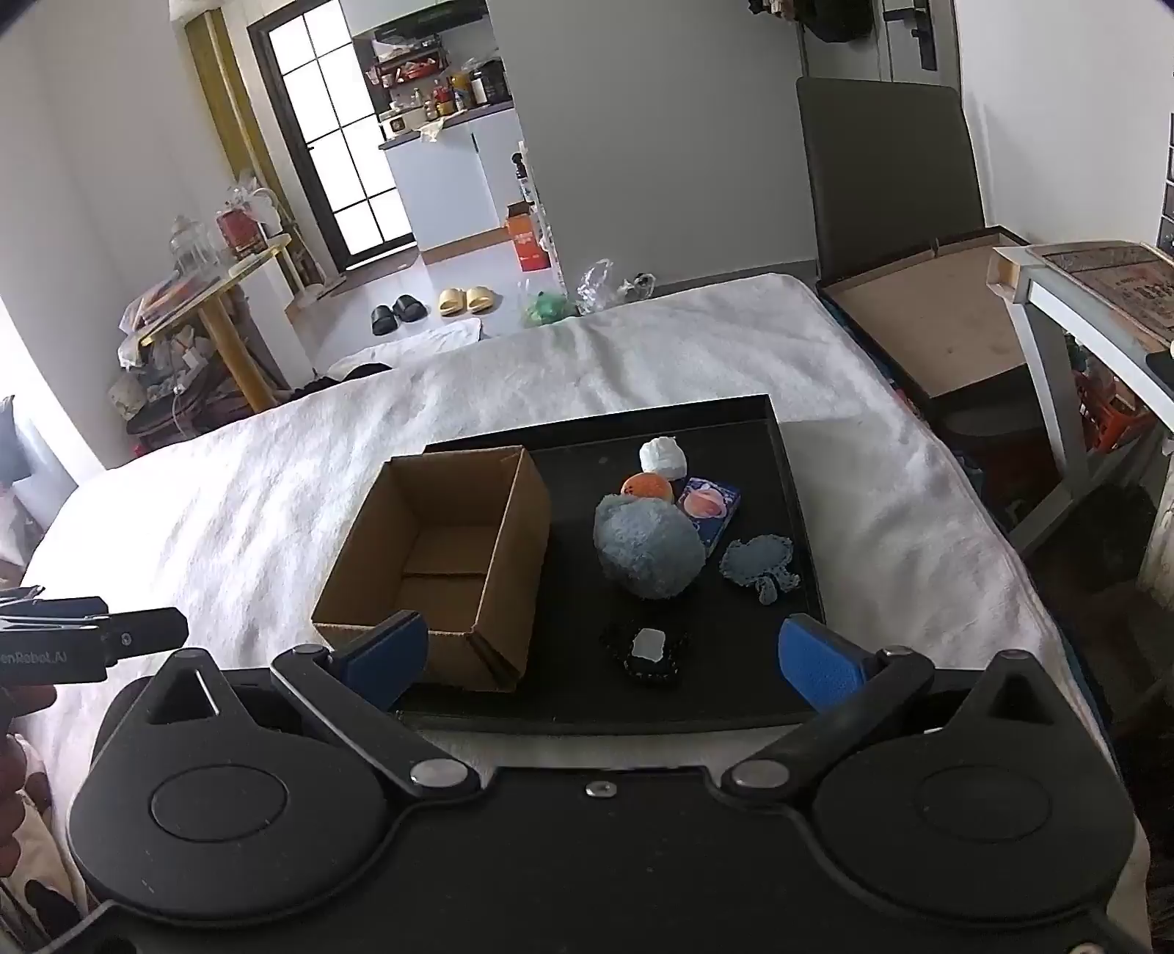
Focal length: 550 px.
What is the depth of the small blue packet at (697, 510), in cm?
50.0
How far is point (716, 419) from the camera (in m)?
0.58
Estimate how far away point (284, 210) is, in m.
2.60
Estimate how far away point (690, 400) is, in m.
0.64
